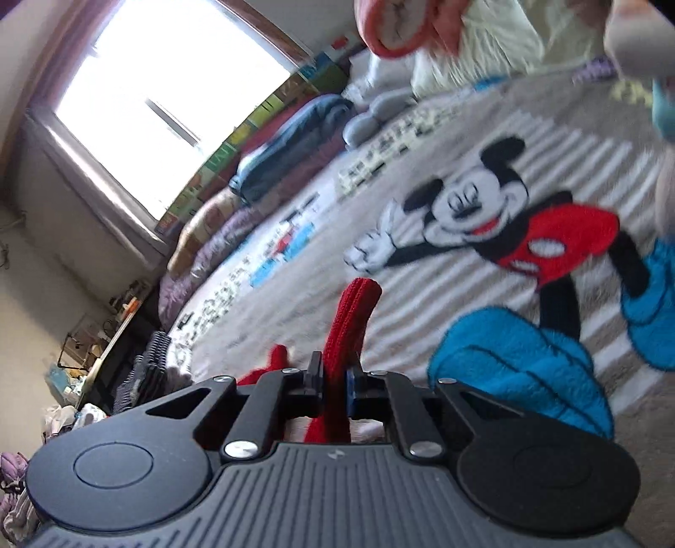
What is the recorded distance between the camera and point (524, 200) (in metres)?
0.208

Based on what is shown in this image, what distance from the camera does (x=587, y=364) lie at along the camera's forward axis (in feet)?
0.342

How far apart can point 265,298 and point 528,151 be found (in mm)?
415

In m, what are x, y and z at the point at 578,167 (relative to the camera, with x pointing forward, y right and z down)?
(0.178, 0.191, -0.091)

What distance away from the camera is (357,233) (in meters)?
0.403

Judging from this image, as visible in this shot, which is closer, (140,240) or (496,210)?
(496,210)

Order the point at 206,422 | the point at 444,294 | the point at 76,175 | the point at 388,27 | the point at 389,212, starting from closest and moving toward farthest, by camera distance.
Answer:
1. the point at 206,422
2. the point at 444,294
3. the point at 389,212
4. the point at 388,27
5. the point at 76,175

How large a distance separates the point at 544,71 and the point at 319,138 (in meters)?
0.860

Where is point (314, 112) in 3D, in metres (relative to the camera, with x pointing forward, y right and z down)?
(1.038, -0.070, -0.636)

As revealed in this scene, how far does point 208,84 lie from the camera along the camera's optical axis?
1.368 metres

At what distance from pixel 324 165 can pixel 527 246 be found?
945 mm

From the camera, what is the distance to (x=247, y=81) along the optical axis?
1379 mm

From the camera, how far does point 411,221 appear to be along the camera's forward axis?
1.042 feet

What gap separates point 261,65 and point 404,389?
1.769 meters

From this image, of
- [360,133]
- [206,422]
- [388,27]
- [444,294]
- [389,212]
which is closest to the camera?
[206,422]

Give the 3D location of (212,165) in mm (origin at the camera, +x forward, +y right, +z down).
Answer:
(1479, -632, -621)

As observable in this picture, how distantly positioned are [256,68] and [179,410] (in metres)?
1.775

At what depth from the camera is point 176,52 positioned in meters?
1.237

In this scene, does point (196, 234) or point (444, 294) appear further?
point (196, 234)

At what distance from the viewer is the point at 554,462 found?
4.2cm

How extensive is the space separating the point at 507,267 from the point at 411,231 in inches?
5.17

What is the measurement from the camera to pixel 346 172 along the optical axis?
2.348ft

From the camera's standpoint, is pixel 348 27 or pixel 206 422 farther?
pixel 348 27
